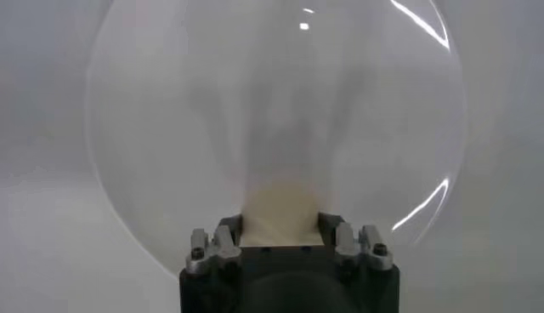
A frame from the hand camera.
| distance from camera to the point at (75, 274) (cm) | 24.6 |
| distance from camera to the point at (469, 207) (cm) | 25.7 |
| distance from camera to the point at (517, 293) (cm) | 26.7 |
